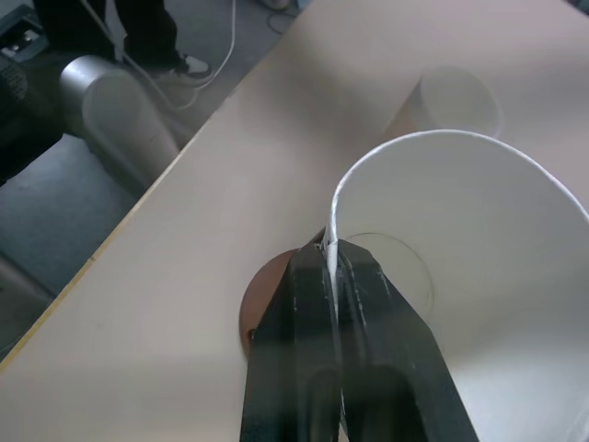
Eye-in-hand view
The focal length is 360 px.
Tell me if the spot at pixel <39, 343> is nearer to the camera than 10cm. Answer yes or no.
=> no
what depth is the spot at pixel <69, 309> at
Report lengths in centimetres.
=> Roughly 22.8cm from the viewpoint.
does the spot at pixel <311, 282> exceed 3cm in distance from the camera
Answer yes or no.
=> yes
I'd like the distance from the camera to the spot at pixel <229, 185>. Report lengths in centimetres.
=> Estimated at 28.9cm.
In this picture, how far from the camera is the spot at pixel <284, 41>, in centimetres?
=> The camera is 36.1cm from the spot at pixel <284, 41>.
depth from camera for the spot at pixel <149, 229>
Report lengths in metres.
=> It's roughly 0.260m from the lens.
